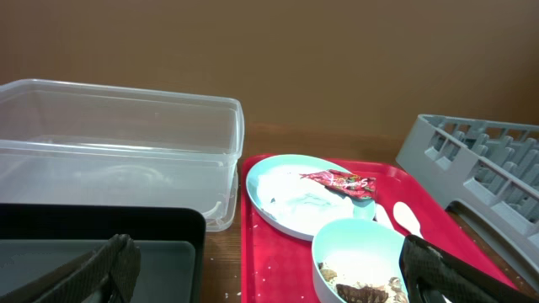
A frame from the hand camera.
From the spoon at x=402, y=214 to the red tray at x=275, y=253: what is the 3D move in camera-relative left/right, up/down and forward/back?
A: right by 7 in, down by 1 in and back by 3 in
B: left by 7 in, down by 1 in and back by 3 in
C: left by 7 in, up by 1 in and back by 3 in
D: right by 7 in, up by 1 in and back by 3 in
=> B
How should the gripper move laterally to back off from the red wrapper at x=350, y=184: to the right or to the left?
A: left
B: right
=> A
Quick one: left or right to line the gripper up with the bowl at x=354, y=239?
A: left
B: right
=> B
Compared to the red wrapper at x=350, y=184, which way vertically is the red tray at x=275, y=253 in the image, down or up?
A: up
B: down
=> B
To land on the red wrapper at x=350, y=184, should the bowl at x=354, y=239 move up or down on screen?
A: down
B: up
=> B
Will moving the gripper forward by 15 in overshoot the bowl at x=354, y=239 at the fingertips?
A: No
B: Yes
=> B
